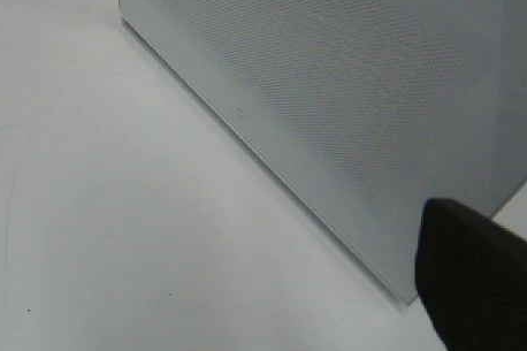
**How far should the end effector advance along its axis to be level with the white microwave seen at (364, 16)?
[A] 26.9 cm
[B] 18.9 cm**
[B]

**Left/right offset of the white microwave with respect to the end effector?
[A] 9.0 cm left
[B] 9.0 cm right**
[B]

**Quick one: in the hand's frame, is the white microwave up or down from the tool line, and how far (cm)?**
1.7 cm up

